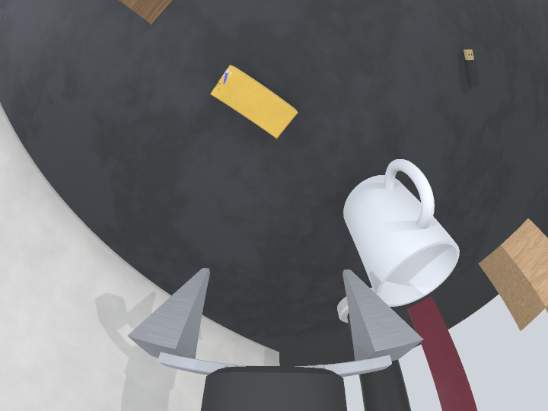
the spot at 202,27 → the mug at 399,235 length (centimetres) ... 23
distance from camera to the spot at 187,184 (centimetres) ... 21
closer to viewer the mug at 399,235 vs the spot at 303,150 ... mug at 399,235
farther item, the spot at 423,341 vs the spot at 348,15 ... spot at 423,341
